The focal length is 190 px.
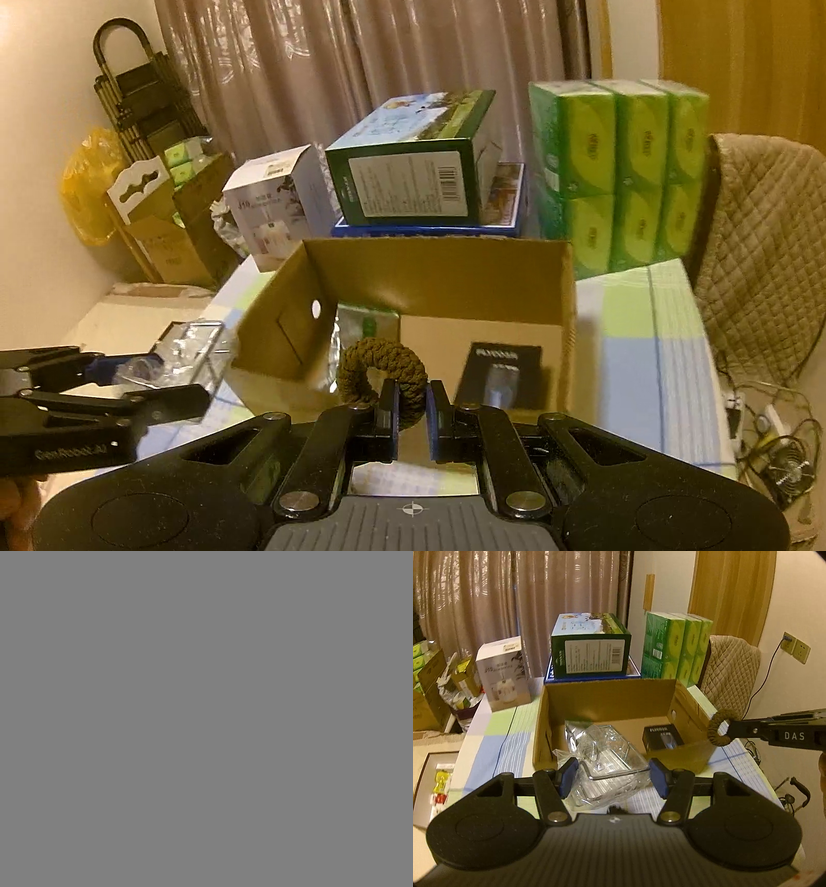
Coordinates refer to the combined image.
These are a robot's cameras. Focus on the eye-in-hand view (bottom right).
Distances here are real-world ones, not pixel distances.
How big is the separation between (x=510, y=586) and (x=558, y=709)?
3.867 ft

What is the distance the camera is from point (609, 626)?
0.494 m

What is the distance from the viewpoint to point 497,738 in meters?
0.436

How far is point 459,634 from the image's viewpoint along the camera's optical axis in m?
1.069

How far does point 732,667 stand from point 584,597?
1.078 m

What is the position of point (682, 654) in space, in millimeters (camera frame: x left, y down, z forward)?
(-213, -190, 560)

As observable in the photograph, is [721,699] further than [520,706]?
Yes

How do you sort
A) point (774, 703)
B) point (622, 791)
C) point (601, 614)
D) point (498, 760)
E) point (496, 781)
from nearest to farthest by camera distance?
1. point (496, 781)
2. point (622, 791)
3. point (498, 760)
4. point (601, 614)
5. point (774, 703)

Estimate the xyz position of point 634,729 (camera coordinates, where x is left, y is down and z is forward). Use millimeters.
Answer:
(-51, 38, 502)

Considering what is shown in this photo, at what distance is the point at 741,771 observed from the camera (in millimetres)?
407

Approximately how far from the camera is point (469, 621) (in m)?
1.045

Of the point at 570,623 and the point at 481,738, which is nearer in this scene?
the point at 481,738

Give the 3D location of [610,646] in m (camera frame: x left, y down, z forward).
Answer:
(0.009, -0.173, 0.466)

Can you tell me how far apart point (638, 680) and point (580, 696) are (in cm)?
14.1

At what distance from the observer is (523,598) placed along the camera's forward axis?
3.512ft

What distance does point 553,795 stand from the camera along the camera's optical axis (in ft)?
0.243

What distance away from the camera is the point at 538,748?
11.11 inches

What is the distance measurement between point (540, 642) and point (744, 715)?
1518mm

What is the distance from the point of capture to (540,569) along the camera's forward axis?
3.254ft

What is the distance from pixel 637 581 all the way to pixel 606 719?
1.034 meters

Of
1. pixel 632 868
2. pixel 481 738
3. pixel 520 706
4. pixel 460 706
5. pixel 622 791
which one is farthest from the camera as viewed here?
pixel 460 706

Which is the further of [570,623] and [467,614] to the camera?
[467,614]

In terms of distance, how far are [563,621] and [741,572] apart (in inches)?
30.13
